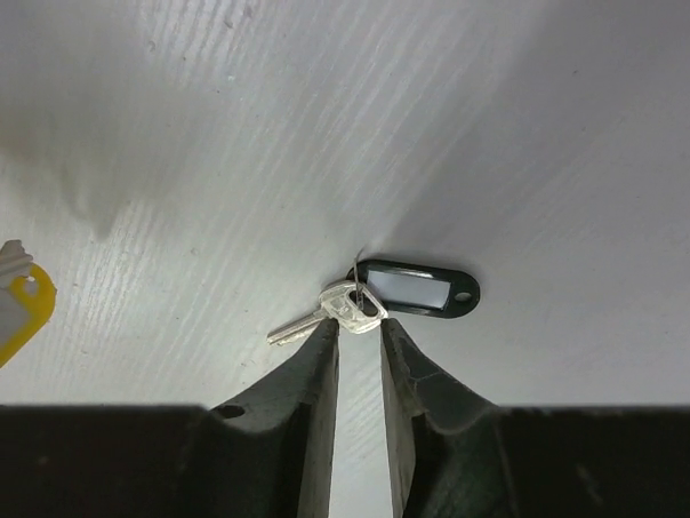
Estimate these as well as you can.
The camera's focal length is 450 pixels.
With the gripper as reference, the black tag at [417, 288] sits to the right.
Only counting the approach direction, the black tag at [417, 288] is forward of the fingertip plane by 1.9 cm.
